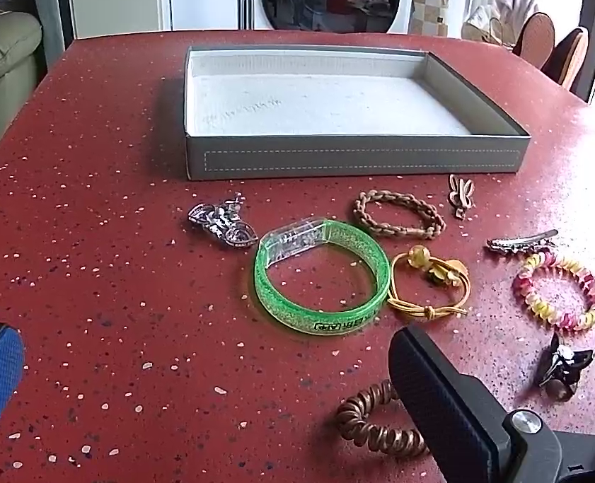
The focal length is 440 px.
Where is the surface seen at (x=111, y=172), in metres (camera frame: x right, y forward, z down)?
(-0.140, 0.306, -0.052)

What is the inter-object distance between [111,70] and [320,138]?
0.32 m

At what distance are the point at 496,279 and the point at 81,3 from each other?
1.22 metres

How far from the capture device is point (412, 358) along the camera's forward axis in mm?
105

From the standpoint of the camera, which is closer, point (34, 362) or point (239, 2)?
point (34, 362)

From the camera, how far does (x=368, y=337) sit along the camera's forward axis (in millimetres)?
219

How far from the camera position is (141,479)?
0.15 meters

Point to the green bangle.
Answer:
(315, 279)

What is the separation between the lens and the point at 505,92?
1.717ft

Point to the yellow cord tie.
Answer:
(424, 283)

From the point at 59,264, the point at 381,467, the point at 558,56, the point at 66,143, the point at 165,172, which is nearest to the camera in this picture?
the point at 381,467

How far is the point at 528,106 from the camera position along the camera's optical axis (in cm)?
49.5

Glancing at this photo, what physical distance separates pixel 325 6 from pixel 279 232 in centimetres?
136.7

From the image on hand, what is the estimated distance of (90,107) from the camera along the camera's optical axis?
1.267 feet

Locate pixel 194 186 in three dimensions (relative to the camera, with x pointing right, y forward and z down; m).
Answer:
(-0.072, 0.299, -0.039)

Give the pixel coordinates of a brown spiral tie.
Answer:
(373,433)

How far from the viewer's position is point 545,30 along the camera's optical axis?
3.072ft

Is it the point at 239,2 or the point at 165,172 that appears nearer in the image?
the point at 165,172

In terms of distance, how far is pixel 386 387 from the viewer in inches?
7.33

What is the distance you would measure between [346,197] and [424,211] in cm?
5.7
